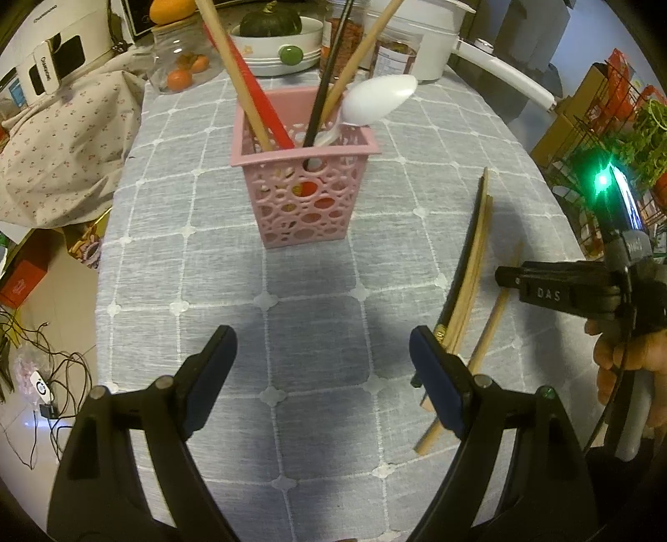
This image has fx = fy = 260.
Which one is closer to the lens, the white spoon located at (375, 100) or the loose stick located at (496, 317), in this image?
Checking the white spoon located at (375, 100) against the loose stick located at (496, 317), the one with less depth is the white spoon.
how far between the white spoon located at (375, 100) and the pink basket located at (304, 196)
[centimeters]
The real-world distance between the white spoon located at (375, 100) and the pink basket located at (304, 196) is approximately 7.1 centimeters.
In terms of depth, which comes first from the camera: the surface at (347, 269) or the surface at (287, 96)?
Of the surface at (347, 269) and the surface at (287, 96), the camera is closer to the surface at (287, 96).
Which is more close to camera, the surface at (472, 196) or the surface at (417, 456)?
In the depth comparison of the surface at (472, 196) and the surface at (417, 456), the closer one is the surface at (417, 456).
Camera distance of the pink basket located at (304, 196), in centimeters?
Relative to the camera, the pink basket located at (304, 196) sits at a depth of 15.3 centimeters.
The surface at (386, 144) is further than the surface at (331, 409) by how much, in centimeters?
The surface at (386, 144) is farther from the camera than the surface at (331, 409) by 10.8 centimeters.
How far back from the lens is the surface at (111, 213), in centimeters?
The estimated depth of the surface at (111, 213) from the camera is 20.7 centimeters.
